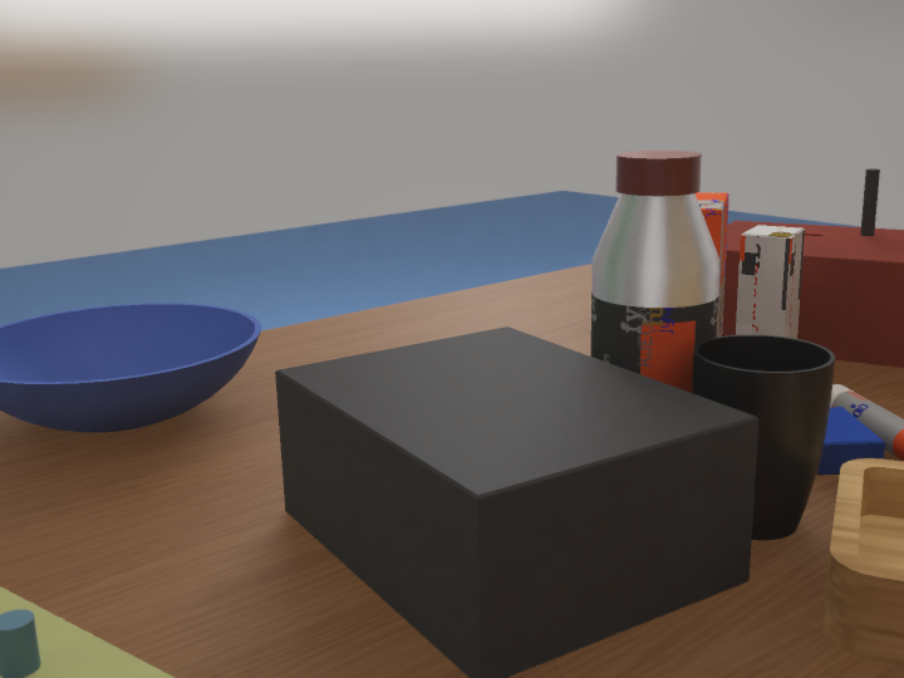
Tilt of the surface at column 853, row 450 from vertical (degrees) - 2°
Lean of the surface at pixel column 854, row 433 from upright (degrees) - 90°
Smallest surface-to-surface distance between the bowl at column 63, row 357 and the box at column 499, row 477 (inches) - 3 inches
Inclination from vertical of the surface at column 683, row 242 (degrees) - 22°
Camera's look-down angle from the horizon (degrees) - 16°
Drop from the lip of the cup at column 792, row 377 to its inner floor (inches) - 2 inches
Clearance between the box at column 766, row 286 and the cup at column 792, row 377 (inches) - 6 inches
